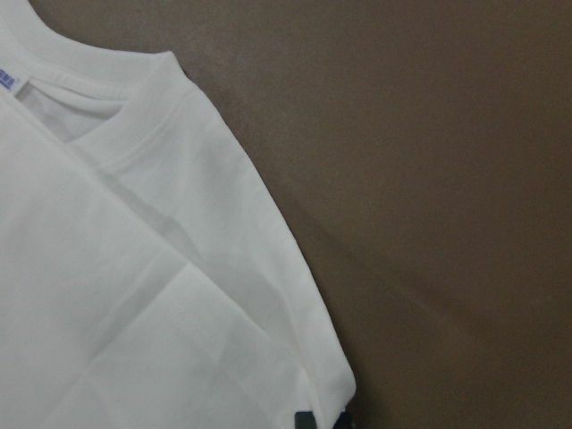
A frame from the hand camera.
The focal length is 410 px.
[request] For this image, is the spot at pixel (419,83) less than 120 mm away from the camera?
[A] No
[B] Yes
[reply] A
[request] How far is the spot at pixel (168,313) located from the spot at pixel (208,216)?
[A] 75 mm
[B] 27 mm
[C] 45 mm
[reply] C
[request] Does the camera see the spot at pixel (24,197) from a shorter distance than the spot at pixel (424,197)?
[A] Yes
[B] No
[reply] B
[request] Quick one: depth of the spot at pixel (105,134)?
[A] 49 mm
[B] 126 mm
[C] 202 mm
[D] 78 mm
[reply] C
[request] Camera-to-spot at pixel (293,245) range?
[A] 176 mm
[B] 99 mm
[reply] A
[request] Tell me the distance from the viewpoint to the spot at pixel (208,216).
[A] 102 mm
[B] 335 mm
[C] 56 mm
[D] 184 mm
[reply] D
